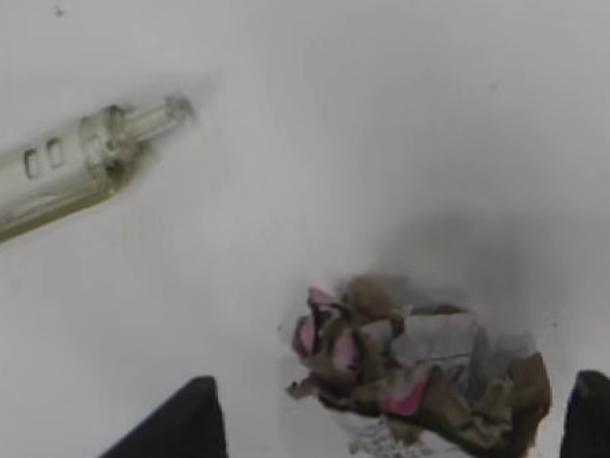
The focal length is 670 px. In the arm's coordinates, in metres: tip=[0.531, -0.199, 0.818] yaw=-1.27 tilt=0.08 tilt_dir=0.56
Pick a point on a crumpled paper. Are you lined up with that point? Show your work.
Crumpled paper: at (421, 388)
Where the gripper would land: (389, 370)
Gap right in the picture ≈ 0.006 m
Gap up in the picture ≈ -0.003 m
Picture right, in the arm's axes = (cos(yaw), sin(yaw)) = (cos(-1.27), sin(-1.27)) = (0.296, -0.955)
Picture up, in the arm's axes = (-sin(yaw), cos(yaw)) = (0.955, 0.296)
Move = gap right * picture right + gap up * picture up = 0.006 * (0.296, -0.955) + (-0.003) * (0.955, 0.296) = (-0.001, -0.007) m
New position = tip + move = (0.531, -0.199) + (-0.001, -0.007) = (0.530, -0.206) m
Length of the move = sqrt((-0.001)^2 + (-0.007)^2) = 0.007 m
Lined up (within 0.02 m)? 0.007 < 0.02, so yes
